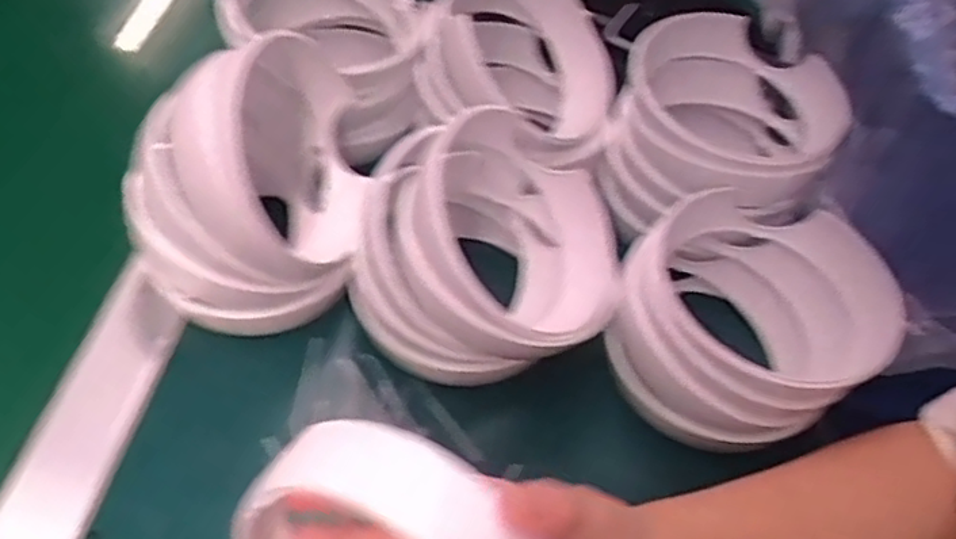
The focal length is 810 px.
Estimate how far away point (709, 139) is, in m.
0.442
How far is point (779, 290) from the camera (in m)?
0.377
